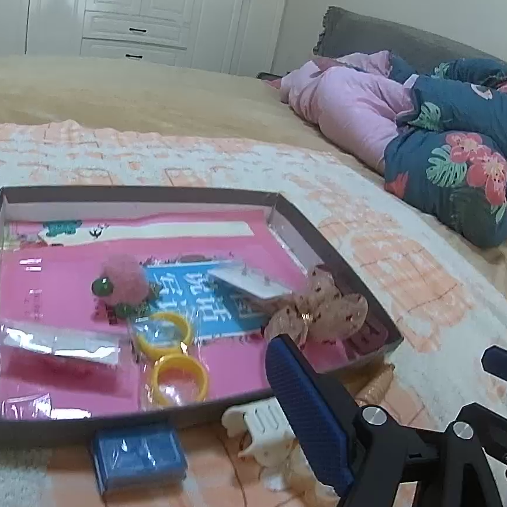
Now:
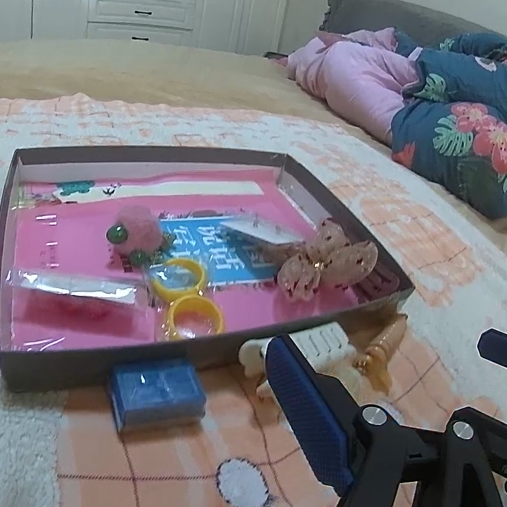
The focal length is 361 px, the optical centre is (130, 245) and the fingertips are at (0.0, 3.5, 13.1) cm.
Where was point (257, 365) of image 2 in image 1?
[239, 427]
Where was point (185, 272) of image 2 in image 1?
[171, 325]
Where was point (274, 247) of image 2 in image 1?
[262, 300]
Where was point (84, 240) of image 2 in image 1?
[69, 289]
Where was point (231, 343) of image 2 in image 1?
[213, 408]
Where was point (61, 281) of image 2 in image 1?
[45, 338]
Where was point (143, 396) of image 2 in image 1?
[125, 463]
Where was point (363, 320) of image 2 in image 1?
[349, 375]
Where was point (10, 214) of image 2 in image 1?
out of view
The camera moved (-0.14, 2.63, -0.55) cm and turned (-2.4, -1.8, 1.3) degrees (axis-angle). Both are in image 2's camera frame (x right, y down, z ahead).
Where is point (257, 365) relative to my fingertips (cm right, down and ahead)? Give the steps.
Same point in image 1: (239, 427)
Lens distortion: too large to triangulate
Depth by eye ≈ 17.7 cm
Right of the camera ≈ 6.8 cm
Down from the camera ≈ 6.4 cm
Offset = (right, down, depth) - fingertips = (6.8, 6.4, 17.7) - (0.0, 3.5, 13.1) = (6.8, 2.9, 4.6) cm
Between the fingers? no
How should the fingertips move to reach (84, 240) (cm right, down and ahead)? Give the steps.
Same point in image 1: (69, 289)
Lens distortion: small
With the camera's turn undone = (69, 289) rotated by (2.4, 1.8, -1.3) degrees = (82, 275)
Disparity in y = 275 - 240 = 35 px
Pixels from centre = 275 - 245 = 30 px
Depth = (focal length × move down - pixels from centre × move ahead) / disparity = (361 × 2.63 - 30 × (-0.55)) / 35 = (949.43 - (-16.5)) / 35 = 965.93 / 35 = 27.6 cm
Right of the camera = (x - centre x) × depth / focal length = (84 - 130) × 27.6 / 361 = -3.5 cm
Down from the camera = (y - centre y) × depth / focal length = (240 - 245) × 27.6 / 361 = -0.4 cm
Offset = (right, down, depth) - fingertips = (-3.5, -0.4, 27.6) - (0.0, 3.5, 13.1) = (-3.5, -3.9, 14.5) cm
Between the fingers? no
